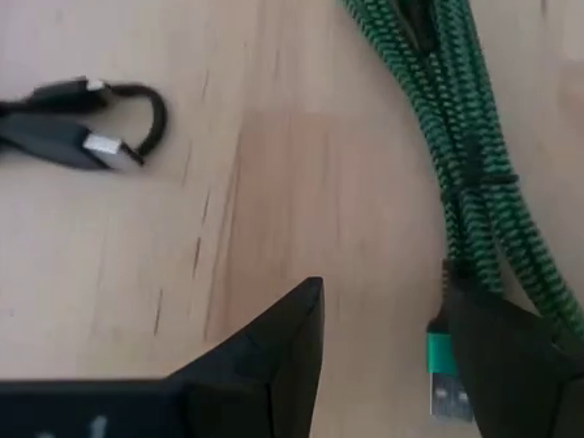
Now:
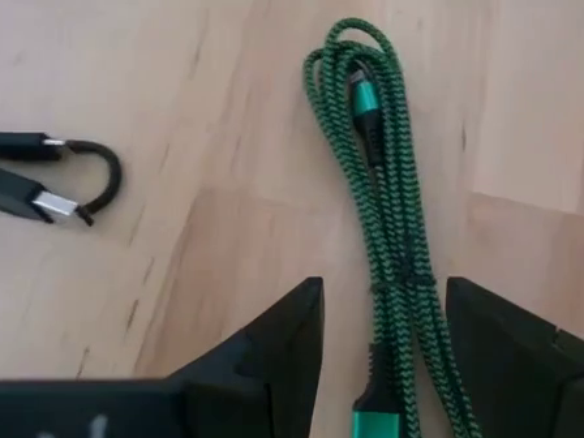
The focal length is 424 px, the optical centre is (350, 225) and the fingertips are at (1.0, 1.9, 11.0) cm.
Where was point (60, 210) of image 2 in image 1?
[111, 153]
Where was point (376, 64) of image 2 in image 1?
out of view
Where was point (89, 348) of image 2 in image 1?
[163, 290]
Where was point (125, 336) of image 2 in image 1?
[194, 275]
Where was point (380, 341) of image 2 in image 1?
[454, 257]
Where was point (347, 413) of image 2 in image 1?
[422, 335]
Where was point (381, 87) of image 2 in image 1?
out of view
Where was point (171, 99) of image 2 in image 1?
[202, 24]
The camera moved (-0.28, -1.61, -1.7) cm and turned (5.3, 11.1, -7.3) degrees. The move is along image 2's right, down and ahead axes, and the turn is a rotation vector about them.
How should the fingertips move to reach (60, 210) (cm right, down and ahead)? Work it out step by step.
Same point in image 1: (111, 153)
Lens distortion: small
Corrected for the turn = (111, 153) rotated by (-5.3, -11.1, 7.3) degrees = (4, 147)
Shift in y = 147 - 210 = -63 px
Pixels from centre = 147 - 225 = -78 px
Depth = (focal length · move down - pixels from centre · move ahead) / shift = (424 · (-1.61) - (-78) · (-1.7)) / (-63) = (-682.64 - 132.6) / (-63) = -815.24 / (-63) = 12.9 cm
Right of the camera = (x - centre x) · depth / focal length = (60 - 350) · 12.9 / 424 = -8.8 cm
Down from the camera = (y - centre y) · depth / focal length = (210 - 225) · 12.9 / 424 = -0.5 cm
Offset = (right, down, depth) - fingertips = (-8.8, -0.5, 12.9) - (1.0, 1.9, 11.0) = (-9.8, -2.4, 1.9) cm
Between the fingers? no
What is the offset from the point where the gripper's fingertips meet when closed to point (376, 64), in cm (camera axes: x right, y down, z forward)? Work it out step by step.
Same point in image 1: out of view, so can't triangulate
Depth ≈ 14.4 cm
Right of the camera = (x - centre x) · depth / focal length = (376 - 350) · 14.4 / 424 = 0.9 cm
Down from the camera = (y - centre y) · depth / focal length = (64 - 225) · 14.4 / 424 = -5.5 cm
Offset = (right, down, depth) - fingertips = (0.9, -5.5, 14.4) - (1.0, 1.9, 11.0) = (-0.1, -7.4, 3.4) cm
Between the fingers? no
